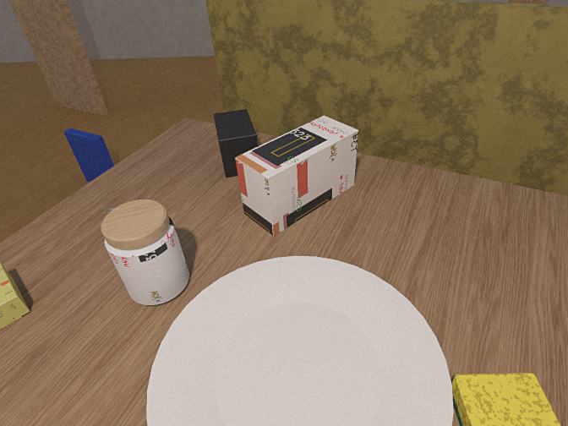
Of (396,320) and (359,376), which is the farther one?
(396,320)

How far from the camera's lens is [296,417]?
12.44 inches

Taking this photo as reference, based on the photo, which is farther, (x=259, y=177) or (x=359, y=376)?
(x=259, y=177)

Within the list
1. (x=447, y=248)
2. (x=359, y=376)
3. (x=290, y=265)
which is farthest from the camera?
(x=447, y=248)

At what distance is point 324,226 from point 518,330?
23.9 cm

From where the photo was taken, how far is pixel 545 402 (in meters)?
0.292

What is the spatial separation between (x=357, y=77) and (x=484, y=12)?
223 mm

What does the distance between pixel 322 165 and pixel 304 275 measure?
0.150 m

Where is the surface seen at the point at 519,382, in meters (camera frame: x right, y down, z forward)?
(0.191, 0.137, 0.305)

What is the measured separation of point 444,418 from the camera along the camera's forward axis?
29.7cm

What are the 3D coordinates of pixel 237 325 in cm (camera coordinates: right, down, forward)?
(-4.7, 11.4, 38.6)

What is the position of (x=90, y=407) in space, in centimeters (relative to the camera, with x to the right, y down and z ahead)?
(-17.0, 17.1, 33.6)

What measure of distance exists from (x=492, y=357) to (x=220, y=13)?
0.741 metres

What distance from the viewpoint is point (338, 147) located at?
1.623ft

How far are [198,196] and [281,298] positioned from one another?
0.232 metres

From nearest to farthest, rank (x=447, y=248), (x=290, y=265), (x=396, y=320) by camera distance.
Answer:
1. (x=396, y=320)
2. (x=290, y=265)
3. (x=447, y=248)

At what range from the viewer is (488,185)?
549 mm

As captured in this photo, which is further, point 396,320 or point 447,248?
point 447,248

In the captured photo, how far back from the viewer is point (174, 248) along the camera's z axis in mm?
392

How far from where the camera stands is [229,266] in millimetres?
454

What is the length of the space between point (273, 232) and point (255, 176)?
0.261 feet

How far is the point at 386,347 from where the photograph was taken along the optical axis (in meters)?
0.355

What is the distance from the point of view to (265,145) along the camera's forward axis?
486mm
